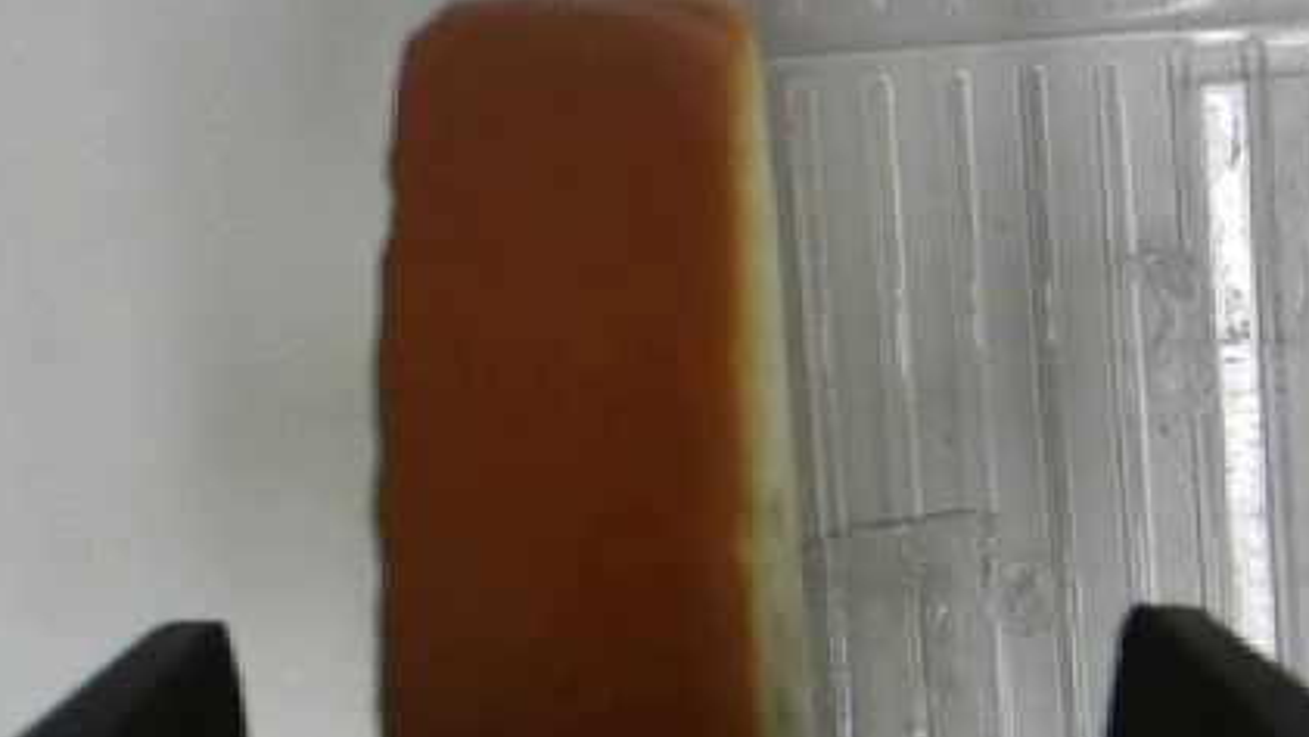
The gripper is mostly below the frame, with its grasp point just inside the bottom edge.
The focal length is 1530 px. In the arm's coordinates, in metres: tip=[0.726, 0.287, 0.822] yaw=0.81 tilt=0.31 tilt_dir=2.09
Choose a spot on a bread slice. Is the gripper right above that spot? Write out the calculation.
Bread slice: pixel (570, 579)
Going straight down, the gripper lands at: (670, 724)
Offset right in the image ≈ -0.010 m
Offset up in the image ≈ 0.021 m
Image right, in the arm's axes = (cos(yaw), sin(yaw)) = (cos(0.81), sin(0.81)) = (0.689, 0.724)
Image up, in the arm's axes = (-sin(yaw), cos(yaw)) = (-0.724, 0.689)
Move = offset right × image right + offset up × image up = -0.010 × (0.689, 0.724) + 0.021 × (-0.724, 0.689) = (-0.022, 0.007) m
Goal = tip + move = (0.726, 0.287) + (-0.022, 0.007) = (0.704, 0.294) m
Length of the move = √((-0.022)² + 0.007²) = 0.023 m
Lined up (within 0.02 m)? 0.023 ≥ 0.02, so no
